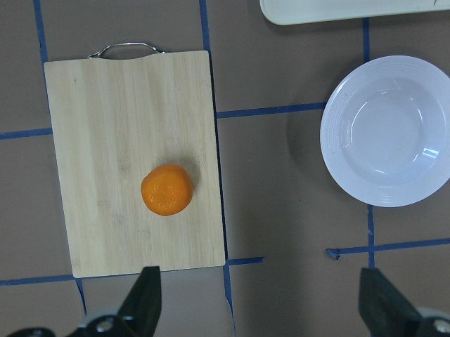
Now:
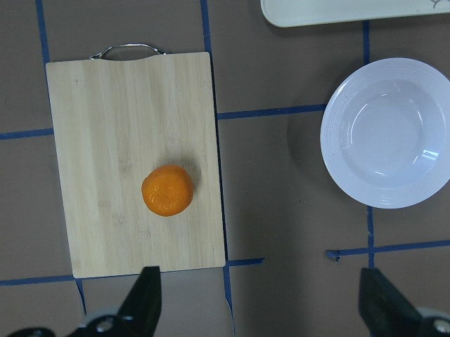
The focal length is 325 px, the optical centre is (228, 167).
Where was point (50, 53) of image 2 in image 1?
[49, 52]
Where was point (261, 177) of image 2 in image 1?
[261, 176]
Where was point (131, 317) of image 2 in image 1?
on the gripper
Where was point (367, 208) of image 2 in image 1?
[367, 206]
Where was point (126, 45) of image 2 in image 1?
[125, 44]
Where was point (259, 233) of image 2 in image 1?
[258, 232]
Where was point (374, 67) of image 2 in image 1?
[374, 64]
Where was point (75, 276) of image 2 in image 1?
[75, 276]
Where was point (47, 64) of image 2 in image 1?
[45, 63]
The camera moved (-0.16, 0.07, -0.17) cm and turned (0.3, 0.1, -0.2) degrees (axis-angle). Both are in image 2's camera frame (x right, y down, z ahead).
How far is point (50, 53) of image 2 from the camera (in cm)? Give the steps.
In image 1: (49, 52)
Lens distortion: small
Corrected for the turn = (49, 52) rotated by (-0.3, -0.1, 0.2) degrees = (49, 53)
Disparity in x = 49 - 50 = -1 px, too small to triangulate
Depth by eye ≈ 48.3 cm
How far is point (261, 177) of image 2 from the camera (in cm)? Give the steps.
In image 1: (261, 176)
Lens distortion: small
Corrected for the turn = (261, 176) rotated by (-0.3, -0.1, 0.2) degrees = (260, 178)
Disparity in x = 260 - 261 = -1 px, too small to triangulate
Depth by eye ≈ 51.7 cm
